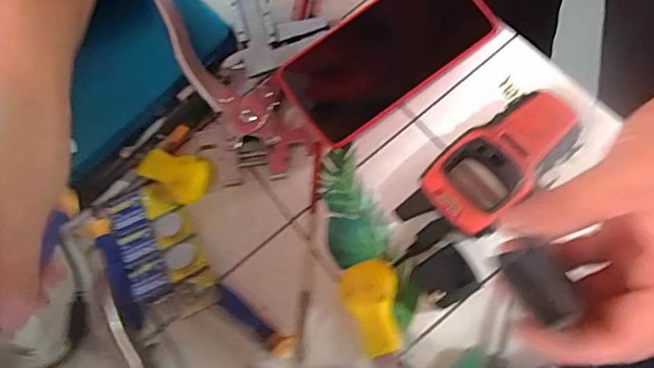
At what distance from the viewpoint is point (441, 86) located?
14.72 inches

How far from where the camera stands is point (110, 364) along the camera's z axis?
34.6cm

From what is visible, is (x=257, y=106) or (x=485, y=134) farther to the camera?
(x=257, y=106)

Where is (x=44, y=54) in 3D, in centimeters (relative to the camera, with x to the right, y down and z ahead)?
(-13.6, -6.3, 24.5)

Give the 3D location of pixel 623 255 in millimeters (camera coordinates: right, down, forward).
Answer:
(122, 29, 198)

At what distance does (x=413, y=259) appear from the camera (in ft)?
1.094

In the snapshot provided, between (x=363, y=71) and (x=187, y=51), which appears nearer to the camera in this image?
(x=187, y=51)

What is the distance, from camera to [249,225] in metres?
0.372

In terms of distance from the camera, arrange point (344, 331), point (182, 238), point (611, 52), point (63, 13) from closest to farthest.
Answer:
point (63, 13)
point (344, 331)
point (182, 238)
point (611, 52)

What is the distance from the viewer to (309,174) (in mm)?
376

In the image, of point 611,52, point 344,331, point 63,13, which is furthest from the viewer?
point 611,52

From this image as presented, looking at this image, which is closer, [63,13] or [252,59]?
[63,13]

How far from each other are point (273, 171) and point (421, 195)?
0.111m

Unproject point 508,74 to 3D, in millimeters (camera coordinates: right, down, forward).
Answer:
(137, -83, 364)

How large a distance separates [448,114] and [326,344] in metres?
0.185

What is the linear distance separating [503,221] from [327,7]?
0.926 feet

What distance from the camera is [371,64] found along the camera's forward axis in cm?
61.8

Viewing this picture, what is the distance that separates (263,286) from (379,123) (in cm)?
14.7

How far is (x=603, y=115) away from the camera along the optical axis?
0.337 m

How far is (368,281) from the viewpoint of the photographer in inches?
12.64

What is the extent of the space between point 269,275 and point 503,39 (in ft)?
0.822

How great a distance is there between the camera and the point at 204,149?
14.87 inches

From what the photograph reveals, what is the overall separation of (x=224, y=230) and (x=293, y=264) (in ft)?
0.193
